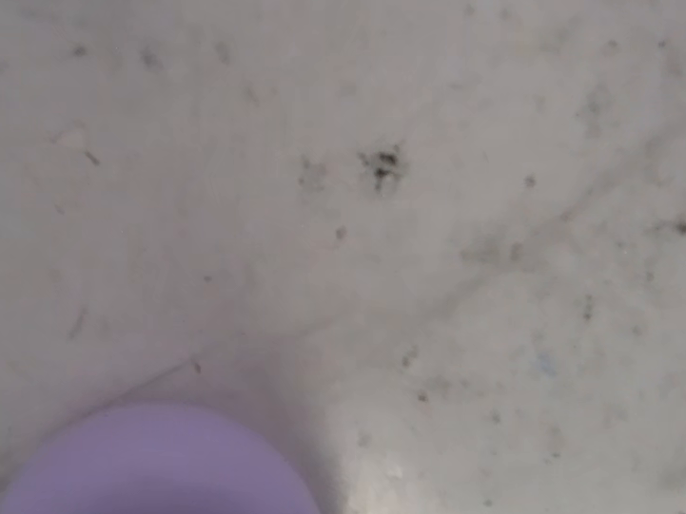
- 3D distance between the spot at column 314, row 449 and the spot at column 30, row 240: 2 in
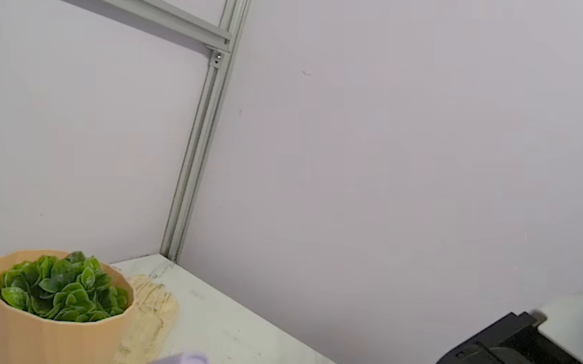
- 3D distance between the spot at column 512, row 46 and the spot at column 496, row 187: 7 in
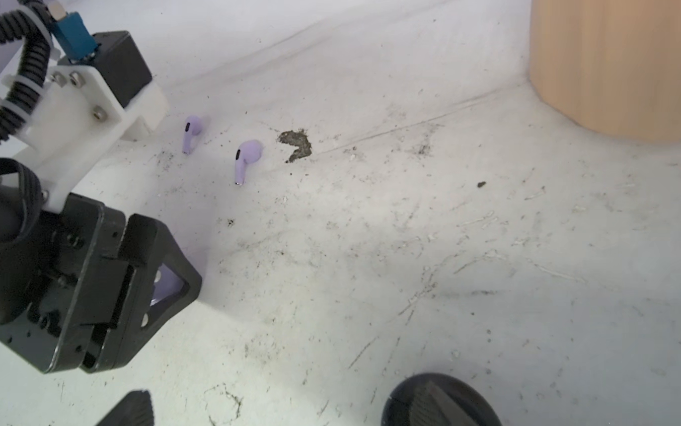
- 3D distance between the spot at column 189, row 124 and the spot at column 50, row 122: 6 in
